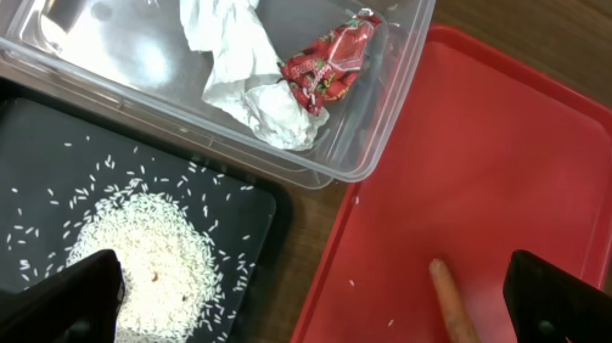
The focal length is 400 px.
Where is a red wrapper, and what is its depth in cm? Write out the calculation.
Pixel: (320, 73)
Opposite edges: (323, 37), (353, 81)
Apparent size = sqrt((353 - 323)^2 + (81 - 37)^2) = 53 px
Actual size ≈ 5.0 cm
Distance = focal length * actual size / apparent size = 400 * 5.0 / 53 = 37.7 cm
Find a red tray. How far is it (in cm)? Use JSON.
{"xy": [499, 179], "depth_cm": 41.5}
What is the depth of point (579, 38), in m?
0.458
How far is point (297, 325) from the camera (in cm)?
35.8
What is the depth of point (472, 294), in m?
0.396
